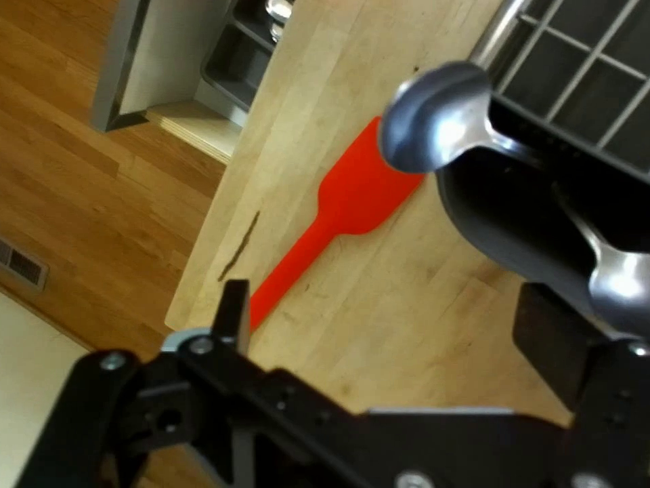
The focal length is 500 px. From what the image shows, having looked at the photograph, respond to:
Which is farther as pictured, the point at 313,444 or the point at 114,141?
the point at 114,141

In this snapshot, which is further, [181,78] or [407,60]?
[181,78]

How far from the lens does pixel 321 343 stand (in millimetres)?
433

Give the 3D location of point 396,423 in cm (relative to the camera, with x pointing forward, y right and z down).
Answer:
(9.4, 1.3, 3.4)

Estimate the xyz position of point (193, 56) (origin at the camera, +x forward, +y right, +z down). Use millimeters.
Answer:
(530, -143, -203)

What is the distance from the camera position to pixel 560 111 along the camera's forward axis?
282 millimetres

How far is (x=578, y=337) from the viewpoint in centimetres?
13.2

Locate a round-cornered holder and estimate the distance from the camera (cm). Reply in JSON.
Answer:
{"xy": [492, 226], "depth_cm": 21.7}

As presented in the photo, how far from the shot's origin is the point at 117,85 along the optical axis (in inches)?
17.12

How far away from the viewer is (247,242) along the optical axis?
1.365 feet

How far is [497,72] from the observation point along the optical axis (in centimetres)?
28.3

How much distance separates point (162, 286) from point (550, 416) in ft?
4.66

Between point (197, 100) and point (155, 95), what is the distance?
0.275 feet

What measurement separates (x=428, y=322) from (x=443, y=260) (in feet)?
0.18

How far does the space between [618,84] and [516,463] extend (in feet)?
0.82

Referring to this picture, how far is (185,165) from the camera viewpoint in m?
1.44

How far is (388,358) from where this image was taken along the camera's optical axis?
421mm
